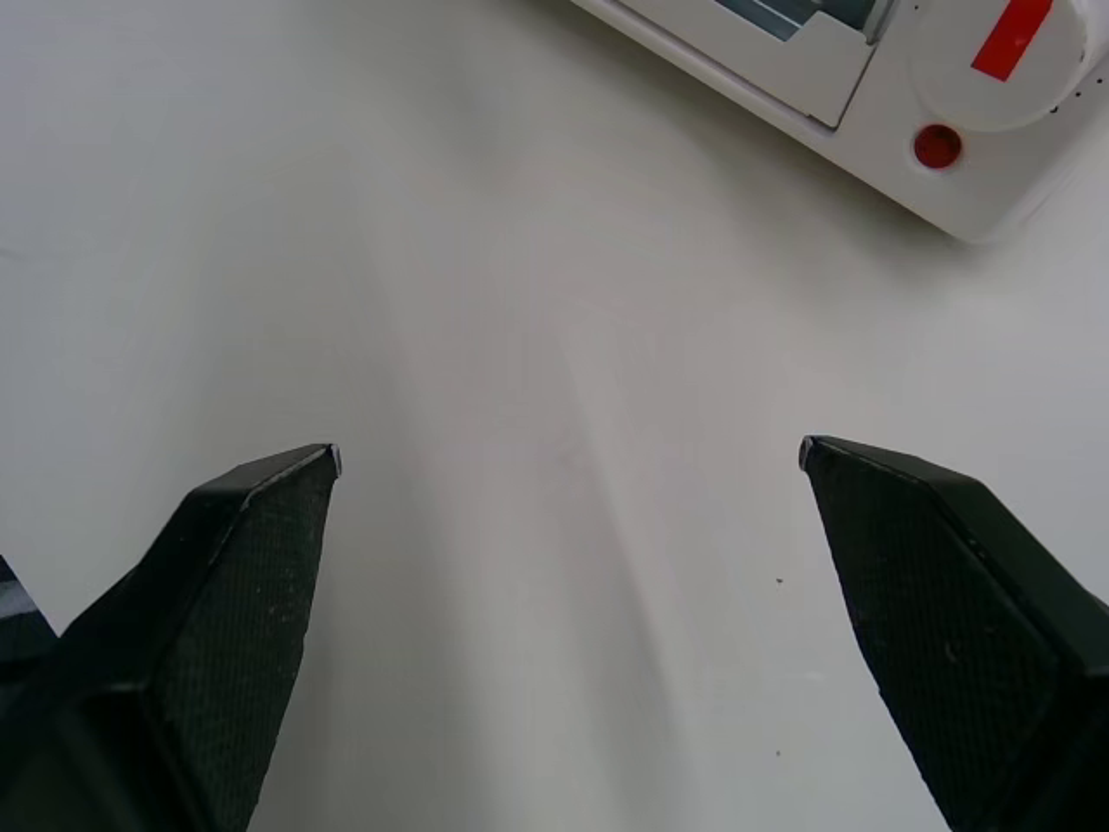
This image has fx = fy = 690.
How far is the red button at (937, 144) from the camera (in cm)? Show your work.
Physical span ≈ 1.1 cm
Endpoints: (937, 125), (937, 169)
Span in the image = 169 - 125 = 44 px
Depth = focal length · physical span / span in the image = 690 · 1.1 / 44 = 17.3 cm
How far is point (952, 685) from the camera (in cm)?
6.7
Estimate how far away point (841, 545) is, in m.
0.090
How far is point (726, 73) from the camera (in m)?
0.213
